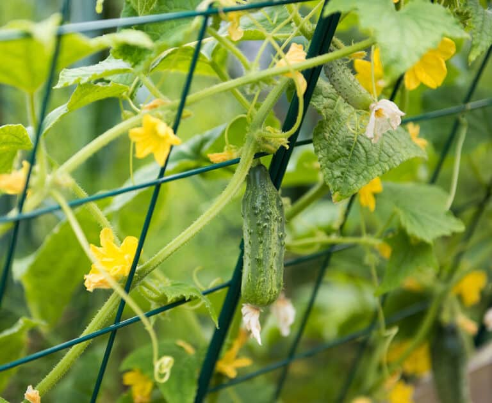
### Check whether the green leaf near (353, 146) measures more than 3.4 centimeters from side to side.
Yes.

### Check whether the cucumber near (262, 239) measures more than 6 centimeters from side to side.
No.

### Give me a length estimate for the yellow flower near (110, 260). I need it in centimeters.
Around 4.6 centimeters.

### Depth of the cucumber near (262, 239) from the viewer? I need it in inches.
Around 26.7 inches.

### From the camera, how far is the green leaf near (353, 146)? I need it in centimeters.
Around 71.6 centimeters.

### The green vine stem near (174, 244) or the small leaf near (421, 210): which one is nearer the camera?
The green vine stem.

